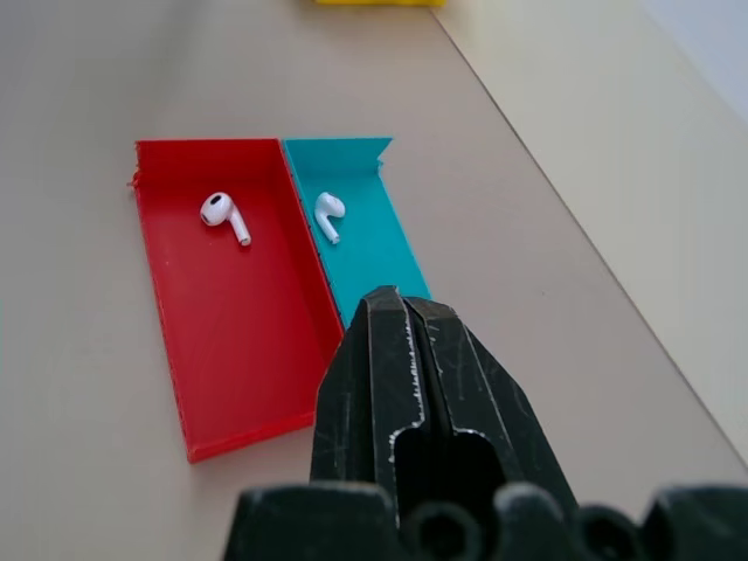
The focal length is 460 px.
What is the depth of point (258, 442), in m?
0.21
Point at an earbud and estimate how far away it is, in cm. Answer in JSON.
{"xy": [329, 205], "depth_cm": 27.2}
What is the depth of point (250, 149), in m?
0.25
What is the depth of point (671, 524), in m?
0.04
